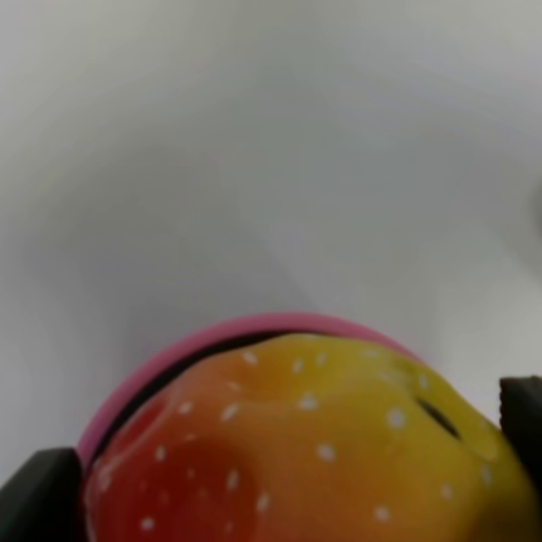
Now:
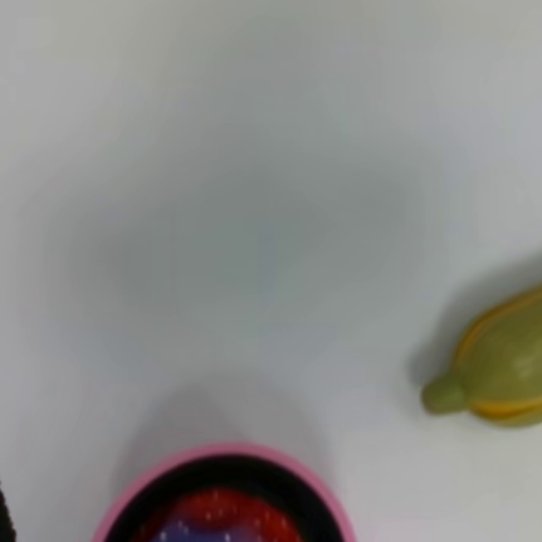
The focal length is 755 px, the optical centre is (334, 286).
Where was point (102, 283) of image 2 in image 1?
[80, 37]
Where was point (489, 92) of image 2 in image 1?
out of view
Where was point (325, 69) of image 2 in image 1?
out of view
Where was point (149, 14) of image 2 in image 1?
out of view
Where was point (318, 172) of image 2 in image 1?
out of view
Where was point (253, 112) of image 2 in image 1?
out of view
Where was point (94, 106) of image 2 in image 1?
out of view
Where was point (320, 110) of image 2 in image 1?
out of view
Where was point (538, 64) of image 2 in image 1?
out of view
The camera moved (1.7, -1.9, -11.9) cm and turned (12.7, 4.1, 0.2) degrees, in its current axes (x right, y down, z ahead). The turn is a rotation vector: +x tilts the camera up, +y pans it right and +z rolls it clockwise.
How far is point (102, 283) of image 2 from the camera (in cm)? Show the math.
Match in image 1: (80, 37)
Lens distortion: small
With the camera's turn undone = (80, 37) rotated by (-12.7, -4.1, -0.2) degrees = (31, 210)
Disparity in y = 210 - 283 = -73 px
Pixels from centre = 210 - 286 = -76 px
Depth = (focal length × move down - pixels from centre × move ahead) / disparity = (755 × (-1.9) - (-76) × (-11.9)) / (-73) = (-1434.5 - 904.4) / (-73) = -2338.9 / (-73) = 32.0 cm
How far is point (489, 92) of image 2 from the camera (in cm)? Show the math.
Match in image 1: out of view, so can't triangulate
Estimated depth ≈ 39.1 cm
